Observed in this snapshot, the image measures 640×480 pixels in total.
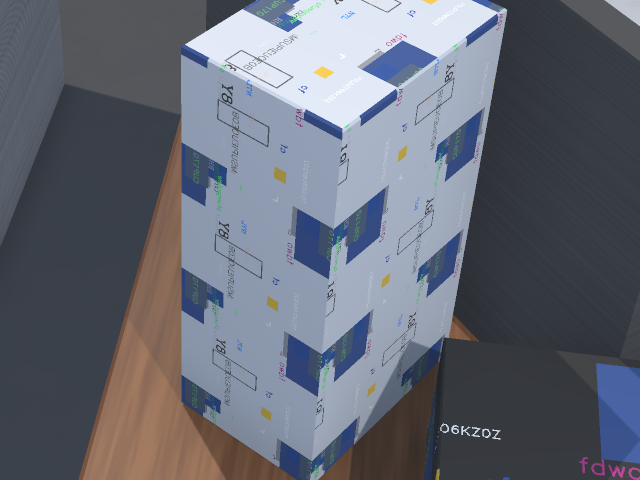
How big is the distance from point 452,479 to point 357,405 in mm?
73

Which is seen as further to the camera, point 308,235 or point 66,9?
point 66,9

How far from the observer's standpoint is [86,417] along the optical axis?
1.541 metres

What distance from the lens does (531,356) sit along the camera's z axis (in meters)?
0.513

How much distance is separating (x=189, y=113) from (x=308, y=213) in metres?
0.052

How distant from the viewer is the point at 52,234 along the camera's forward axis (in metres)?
1.751

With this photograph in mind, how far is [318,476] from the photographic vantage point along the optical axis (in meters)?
0.536

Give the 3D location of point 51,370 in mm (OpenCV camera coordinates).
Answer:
(-297, 145, 1588)

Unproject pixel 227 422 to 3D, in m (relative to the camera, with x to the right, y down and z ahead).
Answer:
(-0.035, 0.070, 0.547)

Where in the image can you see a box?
(326, 211)

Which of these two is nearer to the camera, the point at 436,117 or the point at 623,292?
the point at 436,117

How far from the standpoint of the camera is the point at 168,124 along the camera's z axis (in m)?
1.927

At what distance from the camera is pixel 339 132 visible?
0.422 m

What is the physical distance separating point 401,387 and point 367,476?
4.1cm

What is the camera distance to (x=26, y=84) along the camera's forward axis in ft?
5.797

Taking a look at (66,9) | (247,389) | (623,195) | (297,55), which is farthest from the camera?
(66,9)

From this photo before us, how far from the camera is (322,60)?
0.446m

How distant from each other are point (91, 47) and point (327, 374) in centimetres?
161.7
